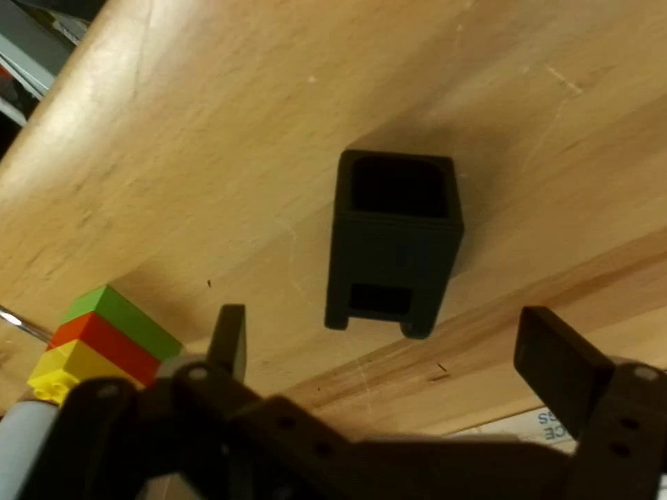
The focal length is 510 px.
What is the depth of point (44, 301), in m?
0.31
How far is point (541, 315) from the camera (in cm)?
14.9
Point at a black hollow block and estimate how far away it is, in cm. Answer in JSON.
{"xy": [397, 228], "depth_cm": 17.3}
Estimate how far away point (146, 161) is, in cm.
22.4
